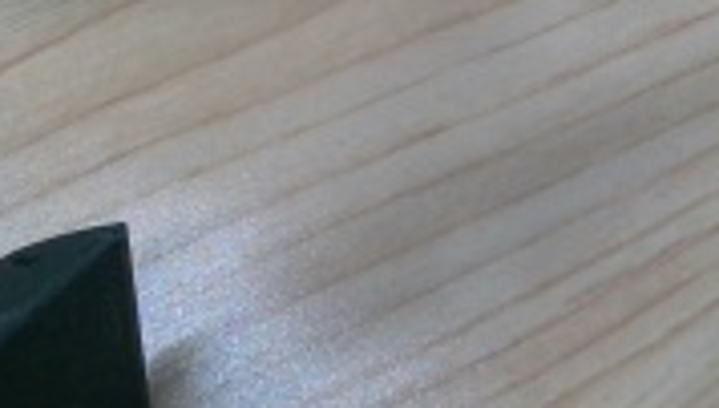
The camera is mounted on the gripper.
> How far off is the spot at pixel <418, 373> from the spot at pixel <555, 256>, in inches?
1.3 inches or so.
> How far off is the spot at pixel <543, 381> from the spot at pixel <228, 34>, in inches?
3.7 inches or so.
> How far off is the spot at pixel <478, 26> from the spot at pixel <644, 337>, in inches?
2.9 inches or so.
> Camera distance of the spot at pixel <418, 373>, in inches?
Maybe 5.6 inches.
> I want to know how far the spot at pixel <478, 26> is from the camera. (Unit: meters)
Roughly 0.181 meters.
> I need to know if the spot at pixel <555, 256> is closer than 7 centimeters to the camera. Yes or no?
No.
